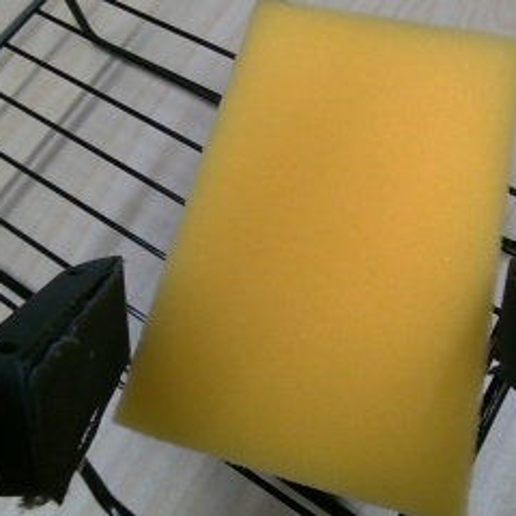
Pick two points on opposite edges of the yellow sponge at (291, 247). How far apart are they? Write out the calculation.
Physical span ≈ 6.6 cm
Opposite edges: (178, 228), (492, 281)
Apparent span = √((492 - 178)² + (281 - 228)²) = 318 px
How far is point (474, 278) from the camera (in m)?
0.086
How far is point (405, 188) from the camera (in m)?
0.104
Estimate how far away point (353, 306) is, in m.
0.087
